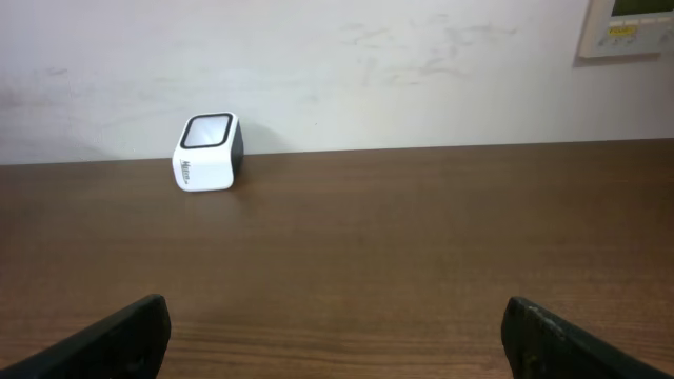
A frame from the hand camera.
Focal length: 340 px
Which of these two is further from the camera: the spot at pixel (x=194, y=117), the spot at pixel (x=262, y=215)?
The spot at pixel (x=194, y=117)

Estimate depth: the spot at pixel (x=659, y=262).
33.5 cm

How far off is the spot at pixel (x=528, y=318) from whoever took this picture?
8.3 cm

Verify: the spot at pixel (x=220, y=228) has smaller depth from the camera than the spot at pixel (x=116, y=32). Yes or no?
Yes

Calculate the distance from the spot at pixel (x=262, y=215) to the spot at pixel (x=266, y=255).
8.6 cm

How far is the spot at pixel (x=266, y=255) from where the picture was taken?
39.1 cm

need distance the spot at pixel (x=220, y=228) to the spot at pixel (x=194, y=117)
24.0 cm

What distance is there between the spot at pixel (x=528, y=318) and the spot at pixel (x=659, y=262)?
37.5 cm

